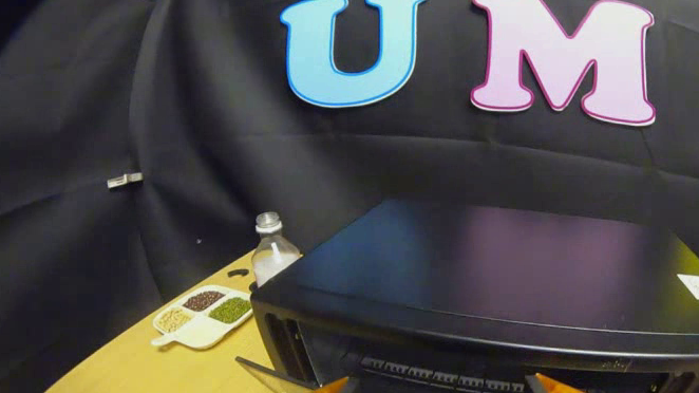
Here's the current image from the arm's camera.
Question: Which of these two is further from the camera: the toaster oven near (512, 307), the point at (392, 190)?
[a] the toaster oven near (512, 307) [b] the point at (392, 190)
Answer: b

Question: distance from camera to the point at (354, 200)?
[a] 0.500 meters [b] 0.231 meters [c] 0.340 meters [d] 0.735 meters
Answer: d

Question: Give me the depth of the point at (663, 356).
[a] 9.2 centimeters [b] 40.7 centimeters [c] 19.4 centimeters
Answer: a

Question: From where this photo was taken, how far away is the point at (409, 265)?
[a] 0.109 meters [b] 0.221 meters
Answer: b

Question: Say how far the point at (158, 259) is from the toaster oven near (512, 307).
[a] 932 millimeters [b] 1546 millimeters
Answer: a

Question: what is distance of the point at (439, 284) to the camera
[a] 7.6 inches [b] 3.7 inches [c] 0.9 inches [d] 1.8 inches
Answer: a

